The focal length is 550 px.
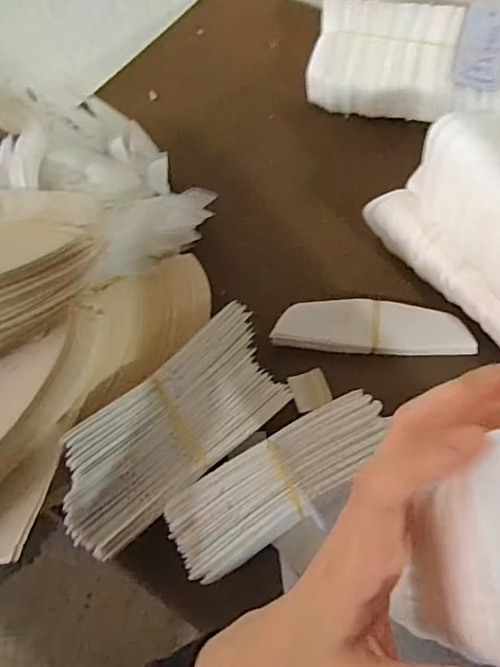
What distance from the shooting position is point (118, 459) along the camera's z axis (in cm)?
42.2

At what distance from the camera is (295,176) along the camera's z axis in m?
0.618

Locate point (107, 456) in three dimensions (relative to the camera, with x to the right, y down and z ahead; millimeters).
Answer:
(-104, 89, 419)

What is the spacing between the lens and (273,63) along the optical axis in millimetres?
701

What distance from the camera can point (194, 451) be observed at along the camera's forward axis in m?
0.438

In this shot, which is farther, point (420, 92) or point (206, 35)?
point (206, 35)

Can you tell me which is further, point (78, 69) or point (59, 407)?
point (78, 69)

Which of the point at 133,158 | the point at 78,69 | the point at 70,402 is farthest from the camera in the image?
the point at 78,69

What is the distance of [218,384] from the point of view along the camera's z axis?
18.29 inches

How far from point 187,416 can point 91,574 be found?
0.770m

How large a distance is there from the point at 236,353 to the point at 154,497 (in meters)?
0.132

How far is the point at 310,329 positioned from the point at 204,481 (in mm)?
167

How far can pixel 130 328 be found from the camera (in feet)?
1.579

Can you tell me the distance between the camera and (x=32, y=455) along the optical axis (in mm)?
422

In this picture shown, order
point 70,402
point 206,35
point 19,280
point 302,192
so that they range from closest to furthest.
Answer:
1. point 19,280
2. point 70,402
3. point 302,192
4. point 206,35

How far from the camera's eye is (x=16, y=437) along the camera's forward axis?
41.4 centimetres

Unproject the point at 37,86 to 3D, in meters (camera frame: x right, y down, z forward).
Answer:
(-0.514, -0.600, 1.311)

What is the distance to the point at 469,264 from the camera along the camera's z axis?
0.427m

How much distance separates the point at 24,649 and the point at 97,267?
893mm

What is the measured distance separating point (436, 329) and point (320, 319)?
10.6cm

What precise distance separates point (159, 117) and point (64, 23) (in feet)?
2.008

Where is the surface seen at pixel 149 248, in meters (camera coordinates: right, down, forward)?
(-0.089, -0.076, 0.490)
